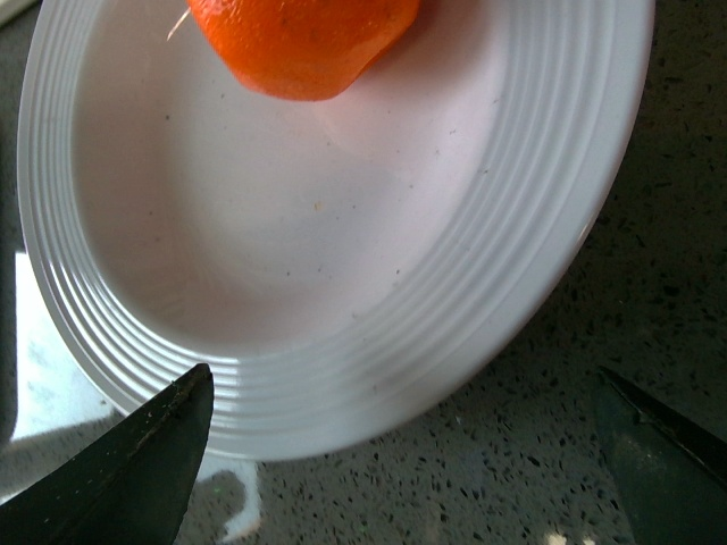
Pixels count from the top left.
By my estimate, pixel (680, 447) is 75 millimeters from the camera.
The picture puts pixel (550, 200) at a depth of 92 millimeters.
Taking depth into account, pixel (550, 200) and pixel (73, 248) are 167 millimeters apart.
